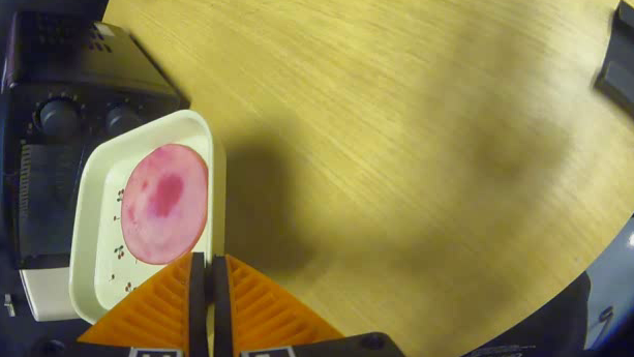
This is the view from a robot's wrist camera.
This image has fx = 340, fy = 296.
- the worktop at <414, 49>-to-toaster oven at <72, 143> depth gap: 1.7 inches.
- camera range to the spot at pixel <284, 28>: 10.5 inches.
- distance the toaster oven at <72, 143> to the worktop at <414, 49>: 12.0 inches.
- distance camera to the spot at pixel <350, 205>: 10.1 inches.
